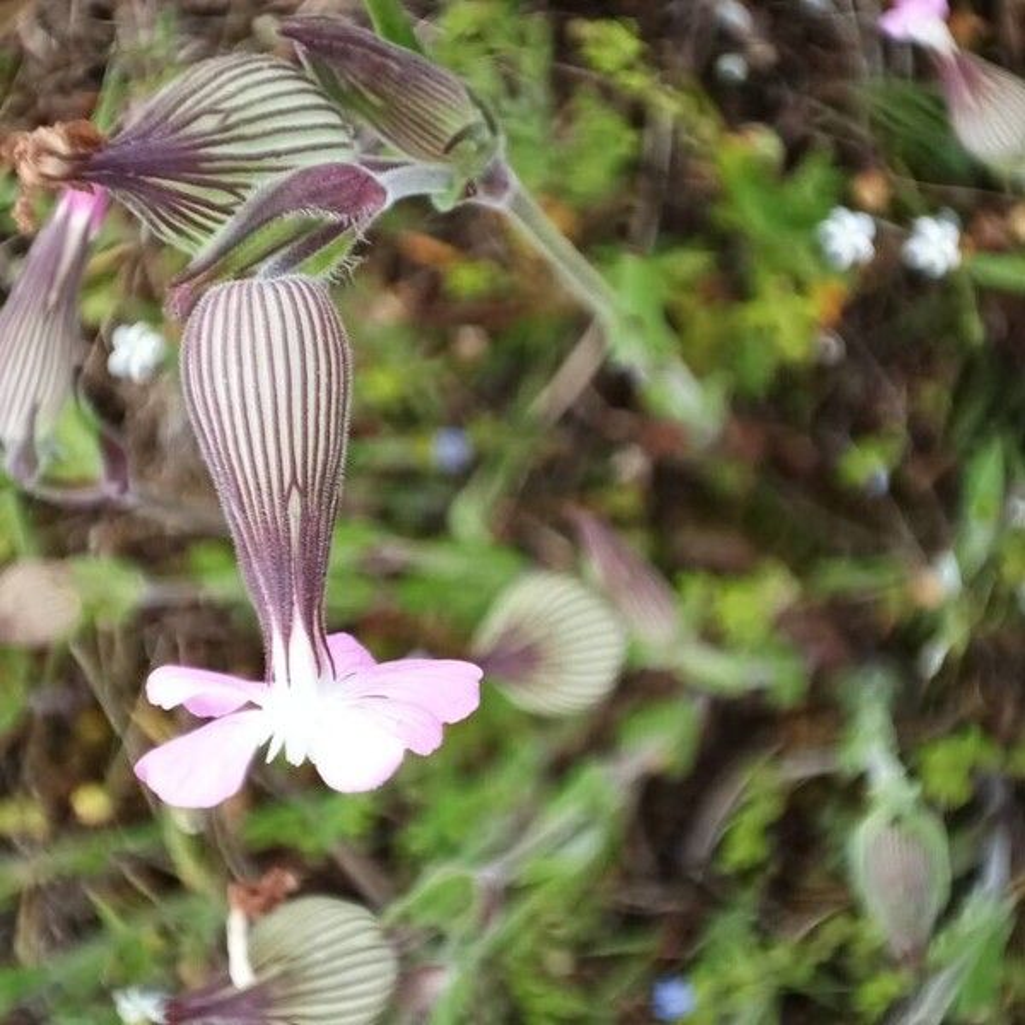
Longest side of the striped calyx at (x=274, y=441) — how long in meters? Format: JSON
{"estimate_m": 0.019}
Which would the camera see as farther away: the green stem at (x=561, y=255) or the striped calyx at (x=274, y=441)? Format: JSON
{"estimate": "green stem"}
